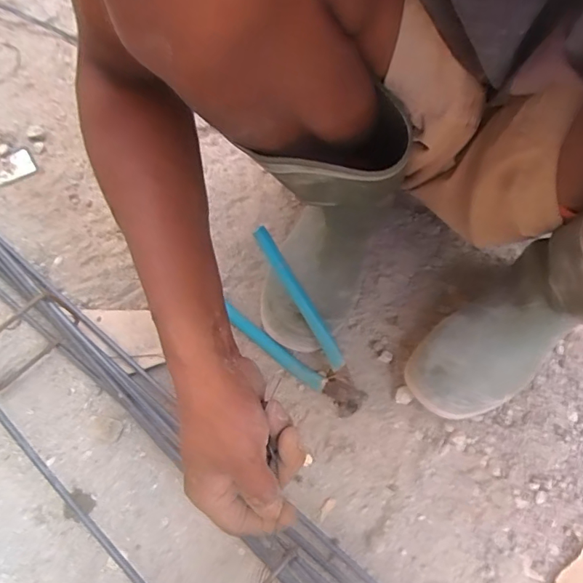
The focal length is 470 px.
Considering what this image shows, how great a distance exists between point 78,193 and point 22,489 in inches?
13.98

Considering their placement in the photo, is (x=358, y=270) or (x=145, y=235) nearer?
(x=145, y=235)

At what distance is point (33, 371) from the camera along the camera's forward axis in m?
0.482

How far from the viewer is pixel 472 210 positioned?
0.420 meters

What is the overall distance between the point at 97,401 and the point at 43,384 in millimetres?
63

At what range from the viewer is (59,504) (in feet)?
1.372

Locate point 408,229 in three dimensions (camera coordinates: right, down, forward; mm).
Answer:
(149, -76, 617)

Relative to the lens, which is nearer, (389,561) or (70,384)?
(389,561)

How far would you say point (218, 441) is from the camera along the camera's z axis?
273 mm

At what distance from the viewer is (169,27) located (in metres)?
0.193

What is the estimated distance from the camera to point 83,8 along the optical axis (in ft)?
1.055

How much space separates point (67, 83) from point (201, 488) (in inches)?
25.44

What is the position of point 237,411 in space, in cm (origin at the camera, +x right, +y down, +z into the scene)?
(-3.3, 7.4, 28.2)

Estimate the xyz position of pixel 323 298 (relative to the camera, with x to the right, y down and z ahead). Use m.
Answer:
(0.033, 0.009, 0.509)

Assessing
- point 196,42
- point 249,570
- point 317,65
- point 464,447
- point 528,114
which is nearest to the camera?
point 196,42

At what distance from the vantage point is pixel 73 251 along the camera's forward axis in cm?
56.0

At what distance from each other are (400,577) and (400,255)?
1.176 ft

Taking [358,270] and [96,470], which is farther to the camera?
[358,270]

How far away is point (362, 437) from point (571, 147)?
31.9cm

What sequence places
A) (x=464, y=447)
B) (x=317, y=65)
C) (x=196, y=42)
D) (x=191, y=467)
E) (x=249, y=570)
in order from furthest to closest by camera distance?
1. (x=464, y=447)
2. (x=249, y=570)
3. (x=191, y=467)
4. (x=317, y=65)
5. (x=196, y=42)

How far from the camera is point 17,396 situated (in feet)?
1.538

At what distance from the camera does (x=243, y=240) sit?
1.913ft

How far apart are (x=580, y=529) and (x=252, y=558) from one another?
0.312 meters
